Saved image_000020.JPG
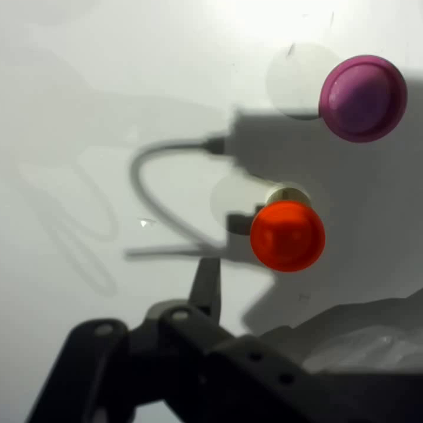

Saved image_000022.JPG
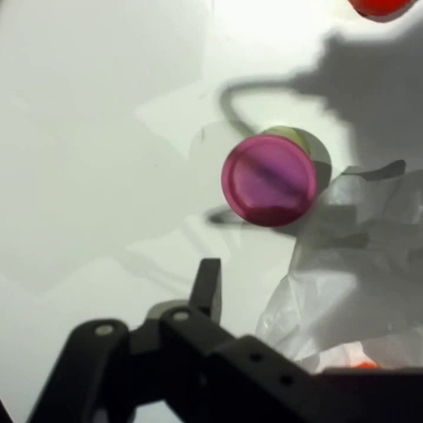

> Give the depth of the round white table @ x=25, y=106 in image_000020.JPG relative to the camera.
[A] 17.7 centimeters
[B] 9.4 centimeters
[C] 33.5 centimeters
[C]
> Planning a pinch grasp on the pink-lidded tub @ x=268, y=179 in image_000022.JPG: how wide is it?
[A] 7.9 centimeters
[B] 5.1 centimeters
[B]
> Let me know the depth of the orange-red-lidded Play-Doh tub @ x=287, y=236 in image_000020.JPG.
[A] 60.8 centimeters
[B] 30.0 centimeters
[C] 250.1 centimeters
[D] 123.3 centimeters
[B]
